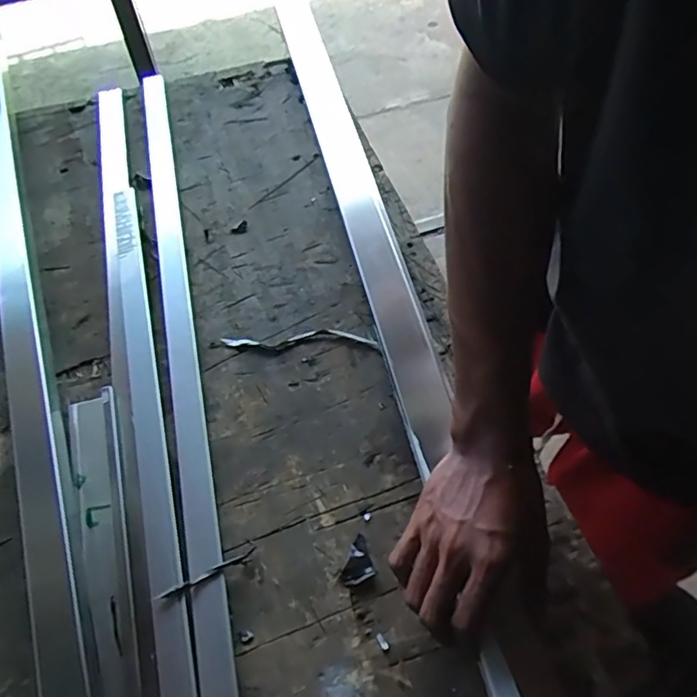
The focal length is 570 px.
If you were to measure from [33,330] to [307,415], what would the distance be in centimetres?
31.3

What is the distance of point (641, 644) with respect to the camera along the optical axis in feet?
1.382

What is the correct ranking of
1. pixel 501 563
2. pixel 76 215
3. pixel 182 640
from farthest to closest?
pixel 76 215 → pixel 182 640 → pixel 501 563

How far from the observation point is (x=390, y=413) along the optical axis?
1.721 feet

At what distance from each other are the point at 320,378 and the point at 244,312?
0.112 meters

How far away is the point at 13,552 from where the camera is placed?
0.468 metres

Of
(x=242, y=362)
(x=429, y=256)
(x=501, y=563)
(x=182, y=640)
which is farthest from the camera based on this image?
(x=429, y=256)

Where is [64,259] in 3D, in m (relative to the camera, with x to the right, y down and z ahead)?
(-0.320, -0.100, 0.636)

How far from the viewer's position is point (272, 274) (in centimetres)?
61.3

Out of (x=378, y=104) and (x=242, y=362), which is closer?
(x=242, y=362)

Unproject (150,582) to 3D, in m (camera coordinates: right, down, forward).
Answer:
(-0.152, 0.181, 0.436)

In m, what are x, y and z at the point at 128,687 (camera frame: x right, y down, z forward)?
(-0.157, 0.243, 0.405)

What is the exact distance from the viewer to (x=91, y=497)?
18.82 inches

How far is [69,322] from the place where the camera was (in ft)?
1.951

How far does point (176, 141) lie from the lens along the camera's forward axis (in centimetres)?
72.4

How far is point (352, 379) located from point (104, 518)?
247mm

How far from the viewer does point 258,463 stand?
50.2 centimetres

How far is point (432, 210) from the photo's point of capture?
1.707 m

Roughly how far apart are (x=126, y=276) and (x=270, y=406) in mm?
222

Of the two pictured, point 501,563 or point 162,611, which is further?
point 162,611

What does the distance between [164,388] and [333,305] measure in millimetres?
186

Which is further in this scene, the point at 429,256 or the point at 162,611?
the point at 429,256

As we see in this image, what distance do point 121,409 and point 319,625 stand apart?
0.257 m
